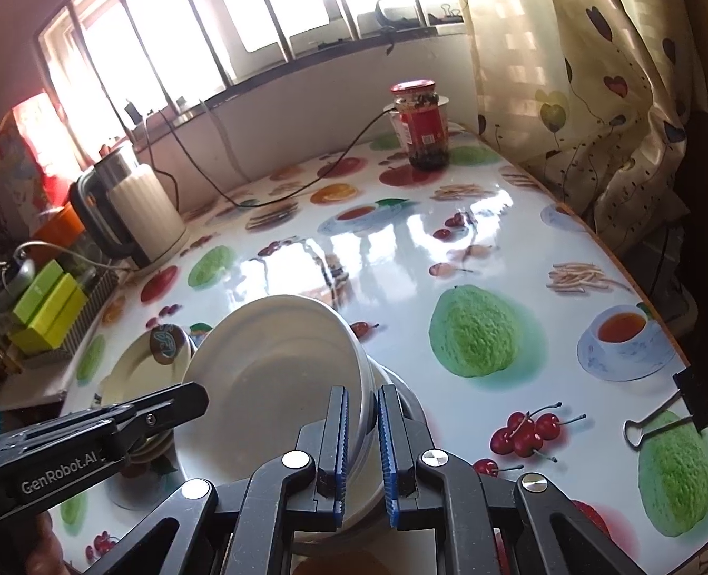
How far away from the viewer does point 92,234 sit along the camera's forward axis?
389mm

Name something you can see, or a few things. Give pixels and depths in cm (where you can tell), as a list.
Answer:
- binder clip (669, 417)
- white bowl (273, 374): 15.6 cm

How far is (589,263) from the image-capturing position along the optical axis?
0.244 metres

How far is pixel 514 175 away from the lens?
0.388 metres

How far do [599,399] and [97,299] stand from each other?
0.786 m

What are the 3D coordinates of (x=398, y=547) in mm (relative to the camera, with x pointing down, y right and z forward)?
(150, 26, 142)

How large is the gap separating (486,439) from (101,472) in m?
0.203

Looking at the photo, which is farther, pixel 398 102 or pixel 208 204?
pixel 208 204

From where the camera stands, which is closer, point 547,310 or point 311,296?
point 547,310

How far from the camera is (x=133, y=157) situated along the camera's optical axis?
0.457 meters

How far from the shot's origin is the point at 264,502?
58 millimetres

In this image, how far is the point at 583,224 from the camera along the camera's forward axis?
28.4cm

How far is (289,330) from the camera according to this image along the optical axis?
154 millimetres

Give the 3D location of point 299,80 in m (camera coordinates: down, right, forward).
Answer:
(-0.421, -0.110, 0.555)

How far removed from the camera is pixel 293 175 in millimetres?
617

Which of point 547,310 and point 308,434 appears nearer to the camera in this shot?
point 308,434

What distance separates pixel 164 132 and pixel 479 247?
697 millimetres

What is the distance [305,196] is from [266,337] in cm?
40.5
